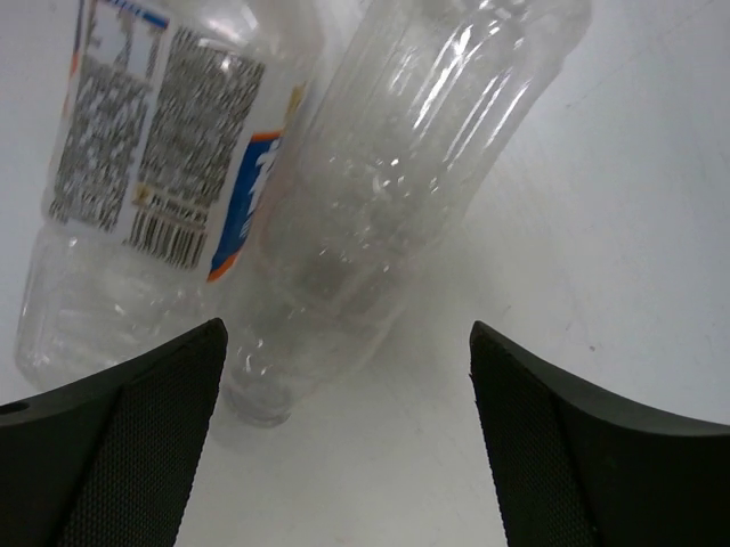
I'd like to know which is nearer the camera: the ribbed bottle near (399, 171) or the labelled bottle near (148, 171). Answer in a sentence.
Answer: Between the ribbed bottle near (399, 171) and the labelled bottle near (148, 171), the lens is nearest to the labelled bottle.
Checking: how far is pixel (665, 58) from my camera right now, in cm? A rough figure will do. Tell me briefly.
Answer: Pixel (665, 58) lies at roughly 18 centimetres from the camera.
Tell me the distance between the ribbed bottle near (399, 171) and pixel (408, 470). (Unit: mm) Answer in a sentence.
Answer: The real-world distance between the ribbed bottle near (399, 171) and pixel (408, 470) is approximately 171 millimetres.
